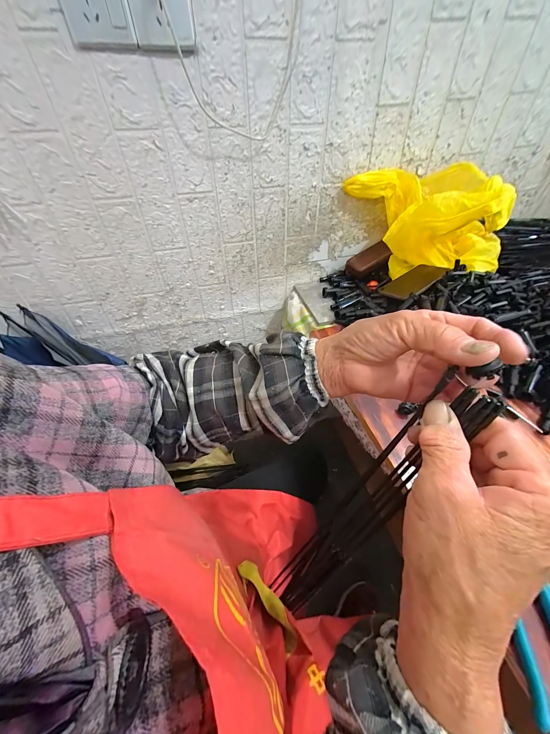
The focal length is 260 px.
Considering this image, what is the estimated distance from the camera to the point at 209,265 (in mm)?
642

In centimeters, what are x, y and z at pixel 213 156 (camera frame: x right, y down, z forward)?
(-11.9, -40.4, 50.0)

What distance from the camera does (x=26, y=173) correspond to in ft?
1.521

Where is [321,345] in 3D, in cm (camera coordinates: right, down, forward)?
(4.3, -2.0, 24.3)

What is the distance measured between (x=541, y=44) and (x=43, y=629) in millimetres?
1053

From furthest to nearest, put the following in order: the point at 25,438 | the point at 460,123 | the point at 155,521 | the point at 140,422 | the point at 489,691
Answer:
the point at 460,123
the point at 140,422
the point at 155,521
the point at 25,438
the point at 489,691

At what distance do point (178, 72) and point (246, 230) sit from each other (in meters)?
0.264

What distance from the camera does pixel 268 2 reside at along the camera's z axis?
373 mm

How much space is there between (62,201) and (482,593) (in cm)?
75.3

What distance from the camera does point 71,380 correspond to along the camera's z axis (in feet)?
0.655

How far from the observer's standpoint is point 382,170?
1.880 ft

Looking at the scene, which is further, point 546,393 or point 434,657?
point 546,393

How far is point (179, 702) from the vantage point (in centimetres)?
13.8

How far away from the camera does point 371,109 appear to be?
19.99 inches

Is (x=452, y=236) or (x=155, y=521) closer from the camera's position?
(x=155, y=521)

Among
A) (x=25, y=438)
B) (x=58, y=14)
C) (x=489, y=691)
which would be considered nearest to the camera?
(x=489, y=691)

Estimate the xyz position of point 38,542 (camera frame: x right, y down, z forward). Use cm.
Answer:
(-11.4, 8.4, 12.5)

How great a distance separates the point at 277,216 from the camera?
60.4 cm

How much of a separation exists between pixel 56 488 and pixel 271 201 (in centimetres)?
62.5

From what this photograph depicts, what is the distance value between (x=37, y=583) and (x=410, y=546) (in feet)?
0.574

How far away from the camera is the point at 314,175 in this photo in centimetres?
56.3

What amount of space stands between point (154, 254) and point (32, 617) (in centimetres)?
63.4

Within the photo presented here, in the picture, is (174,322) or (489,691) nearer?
(489,691)
